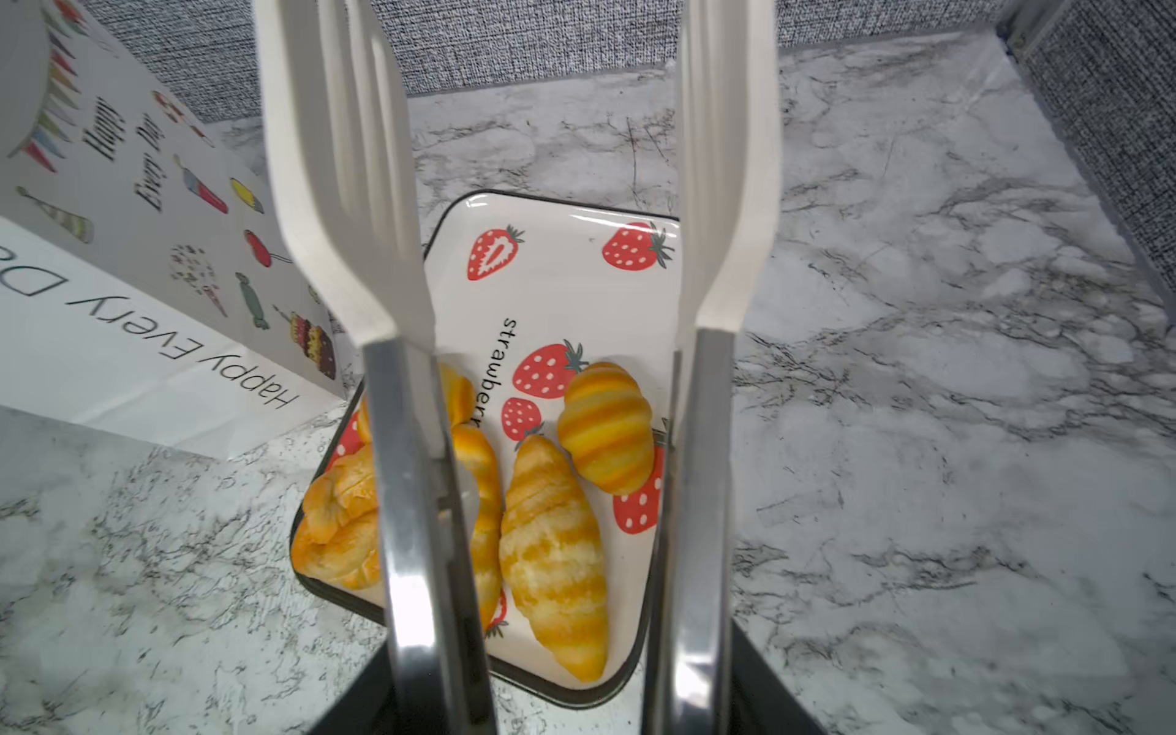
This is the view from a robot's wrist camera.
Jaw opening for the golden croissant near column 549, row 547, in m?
Close to 0.064 m.
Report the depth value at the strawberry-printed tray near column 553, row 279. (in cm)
Around 38.4 cm.
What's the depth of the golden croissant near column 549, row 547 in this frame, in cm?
Around 24.9 cm.
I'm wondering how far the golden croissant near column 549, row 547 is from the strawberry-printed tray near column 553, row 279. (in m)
Around 0.221 m.
